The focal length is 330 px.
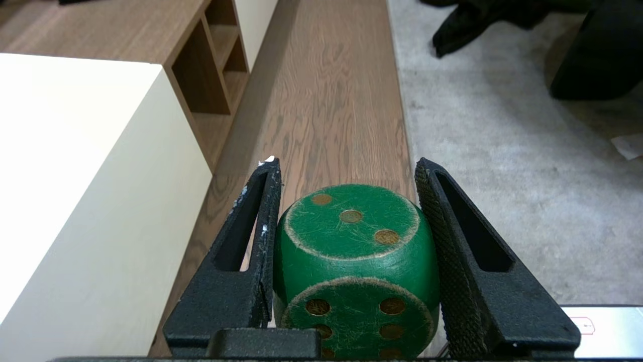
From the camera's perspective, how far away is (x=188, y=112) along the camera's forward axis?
1.992 feet

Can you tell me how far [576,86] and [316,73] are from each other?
82.6cm

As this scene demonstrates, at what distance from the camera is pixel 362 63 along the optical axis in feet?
3.881

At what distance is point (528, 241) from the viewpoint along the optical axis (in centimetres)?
77.9

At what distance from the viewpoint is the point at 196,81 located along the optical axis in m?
0.766

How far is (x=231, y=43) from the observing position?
0.803m

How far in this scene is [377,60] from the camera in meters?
1.189

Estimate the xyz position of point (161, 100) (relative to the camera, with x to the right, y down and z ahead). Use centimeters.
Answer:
(-25.0, -13.2, 51.4)

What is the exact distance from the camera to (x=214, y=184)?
890mm

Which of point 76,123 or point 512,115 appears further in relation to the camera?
point 512,115

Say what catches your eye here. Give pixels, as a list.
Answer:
- green die (354,266)

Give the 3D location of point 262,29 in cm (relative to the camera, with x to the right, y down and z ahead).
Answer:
(-18.8, -50.1, 105.8)

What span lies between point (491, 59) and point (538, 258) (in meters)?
0.766

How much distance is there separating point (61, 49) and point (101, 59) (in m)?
0.083

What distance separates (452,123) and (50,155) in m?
0.961

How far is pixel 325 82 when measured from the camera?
112.4 centimetres

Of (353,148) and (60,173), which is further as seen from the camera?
(353,148)

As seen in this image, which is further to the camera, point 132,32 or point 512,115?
point 512,115
